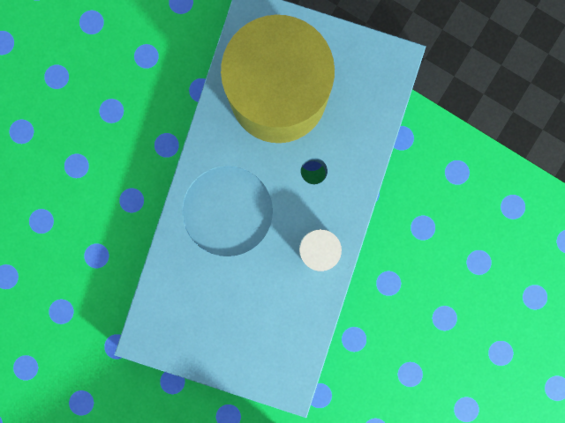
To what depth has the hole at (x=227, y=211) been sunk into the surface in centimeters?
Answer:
About 0.3 cm
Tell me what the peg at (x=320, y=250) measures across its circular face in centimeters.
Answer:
About 2.1 cm
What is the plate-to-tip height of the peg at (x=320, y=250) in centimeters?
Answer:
About 1.6 cm
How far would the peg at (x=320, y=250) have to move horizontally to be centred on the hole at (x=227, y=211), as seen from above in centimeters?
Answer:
About 5.4 cm
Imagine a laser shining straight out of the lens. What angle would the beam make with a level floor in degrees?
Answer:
About 88°
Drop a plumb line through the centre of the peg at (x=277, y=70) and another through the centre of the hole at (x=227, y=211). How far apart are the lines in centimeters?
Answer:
About 6.9 cm
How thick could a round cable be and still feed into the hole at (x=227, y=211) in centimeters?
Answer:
About 4.9 cm
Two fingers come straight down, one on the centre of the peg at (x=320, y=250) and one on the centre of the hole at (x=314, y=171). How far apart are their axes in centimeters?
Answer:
About 4.3 cm
